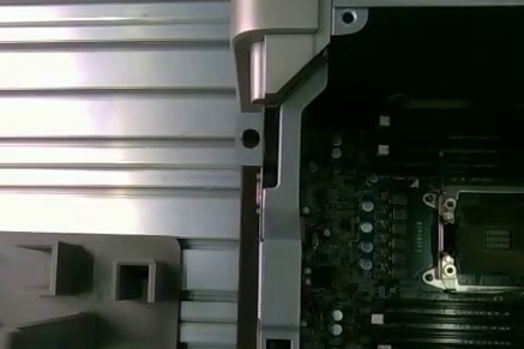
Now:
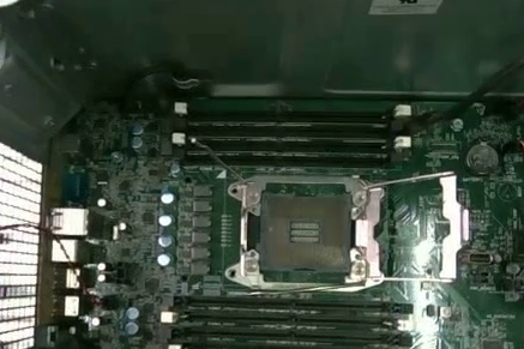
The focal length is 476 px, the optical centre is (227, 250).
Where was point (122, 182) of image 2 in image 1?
[318, 191]
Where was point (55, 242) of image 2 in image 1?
hidden
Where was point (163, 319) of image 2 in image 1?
[374, 321]
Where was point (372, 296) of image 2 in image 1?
out of view
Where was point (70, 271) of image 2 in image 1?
hidden
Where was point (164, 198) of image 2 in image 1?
[365, 206]
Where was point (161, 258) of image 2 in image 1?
[361, 263]
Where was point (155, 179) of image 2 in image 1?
[350, 188]
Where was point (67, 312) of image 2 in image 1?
hidden
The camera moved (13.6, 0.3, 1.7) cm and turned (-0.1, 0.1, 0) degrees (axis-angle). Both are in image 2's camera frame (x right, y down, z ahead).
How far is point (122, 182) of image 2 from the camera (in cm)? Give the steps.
In image 1: (318, 191)
Lens distortion: small
Without the rotation = (318, 191) rotated by (0.1, -0.1, 0) degrees = (317, 190)
Disparity in x = 317 - 122 = 195 px
Pixels from centre = 317 - 227 = 90 px
Depth = (focal length * move right - pixels from centre * move ahead) / disparity = (476 * 13.6 - 90 * 1.7) / 195 = (6473.6 - 153) / 195 = 6320.6 / 195 = 32.4 cm
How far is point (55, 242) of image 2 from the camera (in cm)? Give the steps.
In image 1: hidden, so can't triangulate
Depth by eye ~ 29.5 cm
